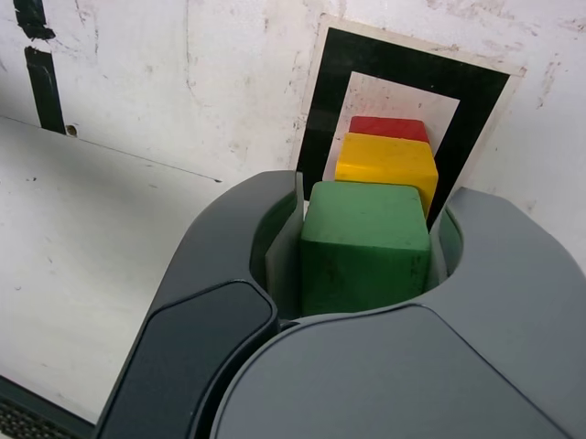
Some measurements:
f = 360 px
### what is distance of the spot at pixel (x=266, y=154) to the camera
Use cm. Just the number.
23.5

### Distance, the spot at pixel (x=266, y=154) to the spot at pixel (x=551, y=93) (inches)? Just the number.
6.3

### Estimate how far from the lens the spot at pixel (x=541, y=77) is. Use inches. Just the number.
7.1

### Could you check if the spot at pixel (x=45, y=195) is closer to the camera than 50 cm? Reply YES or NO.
YES

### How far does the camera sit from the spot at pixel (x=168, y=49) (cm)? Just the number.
21.0

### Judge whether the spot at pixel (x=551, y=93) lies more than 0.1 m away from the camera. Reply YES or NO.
YES

